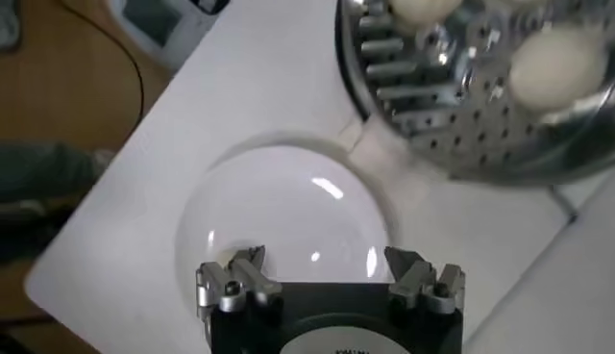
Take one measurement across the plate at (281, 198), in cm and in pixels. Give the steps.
Real size ≈ 29.2 cm
Edge pixels: (178, 235), (378, 207)
Size in pixels = √((378 − 178)² + (235 − 207)²) = 202 px
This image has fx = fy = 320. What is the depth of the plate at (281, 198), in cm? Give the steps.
Depth = focal length × real size / size in pixels = 320 × 29.2 / 202 = 46.3 cm
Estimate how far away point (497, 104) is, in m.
0.315
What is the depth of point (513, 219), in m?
0.471
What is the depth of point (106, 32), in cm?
111.4
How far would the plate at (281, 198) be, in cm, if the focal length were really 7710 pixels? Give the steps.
Depth = focal length × real size / size in pixels = 7710 × 29.2 / 202 = 1114.5 cm
